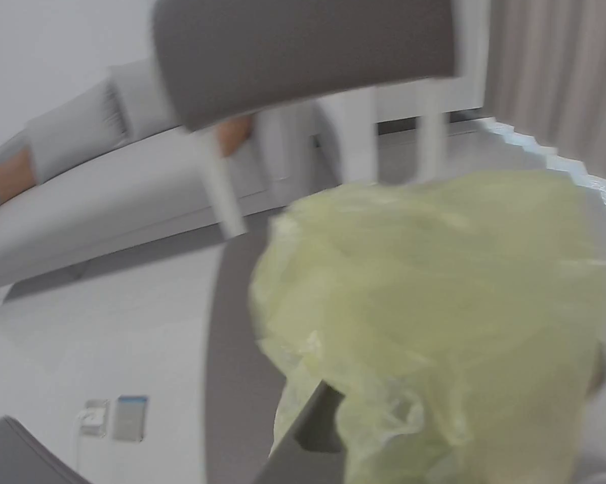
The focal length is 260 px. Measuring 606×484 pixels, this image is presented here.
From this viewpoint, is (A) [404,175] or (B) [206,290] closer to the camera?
(B) [206,290]

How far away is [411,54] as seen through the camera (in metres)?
0.254

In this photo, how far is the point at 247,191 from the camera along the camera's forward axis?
0.916 meters

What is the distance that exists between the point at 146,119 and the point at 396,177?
1.281 m

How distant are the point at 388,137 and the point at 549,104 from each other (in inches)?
40.13

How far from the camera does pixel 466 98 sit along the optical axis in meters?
1.454

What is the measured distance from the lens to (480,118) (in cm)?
154.4

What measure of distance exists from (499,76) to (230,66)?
188.9cm

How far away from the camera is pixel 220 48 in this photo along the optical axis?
0.246 metres

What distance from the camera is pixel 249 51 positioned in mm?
251

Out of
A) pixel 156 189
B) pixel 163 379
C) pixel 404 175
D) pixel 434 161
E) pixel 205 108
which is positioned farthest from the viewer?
pixel 404 175

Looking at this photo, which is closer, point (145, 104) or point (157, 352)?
point (157, 352)

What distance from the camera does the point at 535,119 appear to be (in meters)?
1.044

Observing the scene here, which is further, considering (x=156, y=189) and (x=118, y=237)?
(x=118, y=237)

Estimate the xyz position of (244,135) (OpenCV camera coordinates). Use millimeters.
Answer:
(-192, -329, 788)

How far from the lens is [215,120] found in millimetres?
301

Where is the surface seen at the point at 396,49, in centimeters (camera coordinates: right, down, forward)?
(10.5, -23.3, 25.2)

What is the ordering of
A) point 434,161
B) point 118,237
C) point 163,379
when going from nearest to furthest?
1. point 434,161
2. point 163,379
3. point 118,237

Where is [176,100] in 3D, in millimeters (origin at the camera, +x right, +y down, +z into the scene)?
(-158, -163, 279)

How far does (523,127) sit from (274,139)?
1546 millimetres

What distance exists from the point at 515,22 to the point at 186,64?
186.7 centimetres

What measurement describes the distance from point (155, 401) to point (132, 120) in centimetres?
121.7

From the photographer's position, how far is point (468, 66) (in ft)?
4.206
